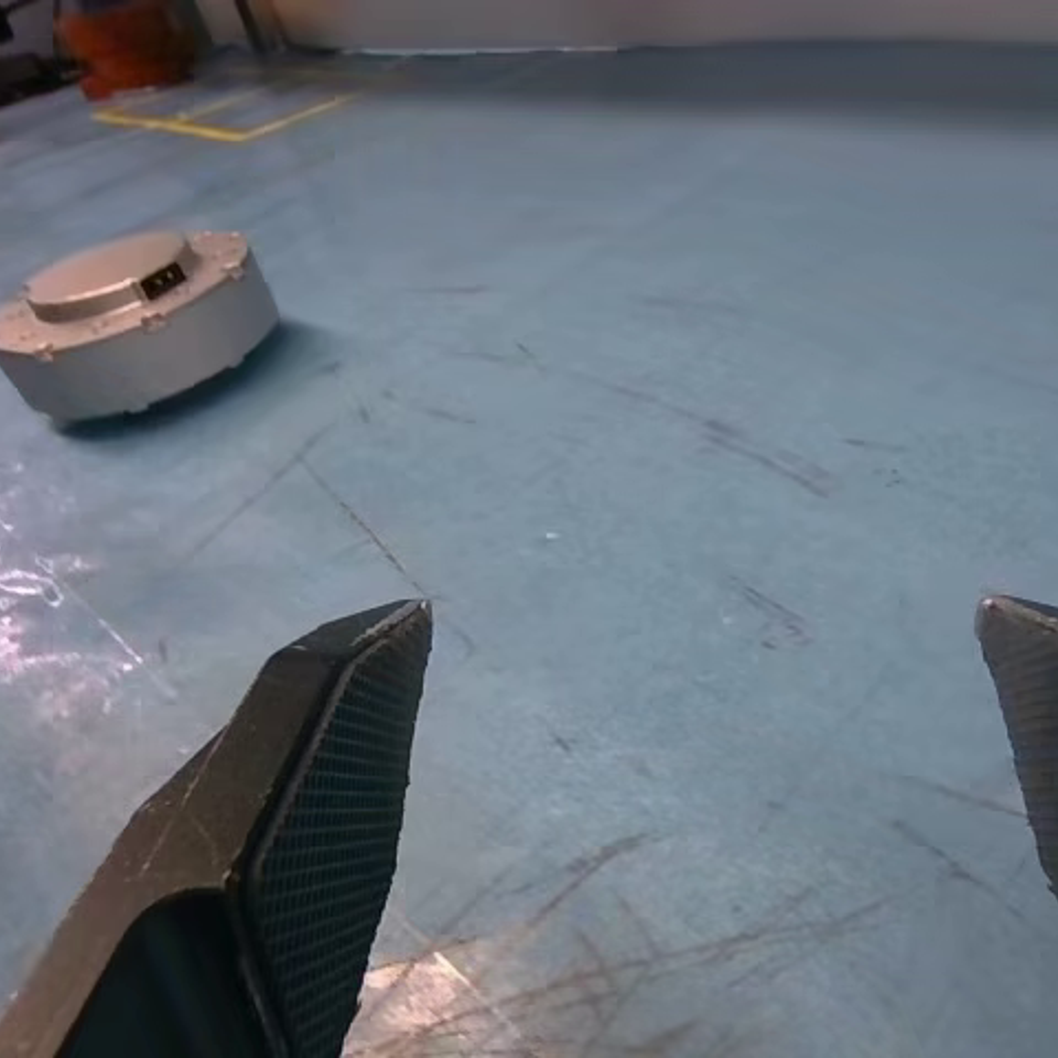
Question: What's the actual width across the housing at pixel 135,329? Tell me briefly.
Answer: roughly 9.2 cm

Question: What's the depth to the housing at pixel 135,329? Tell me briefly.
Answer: Its depth is about 28.0 cm.

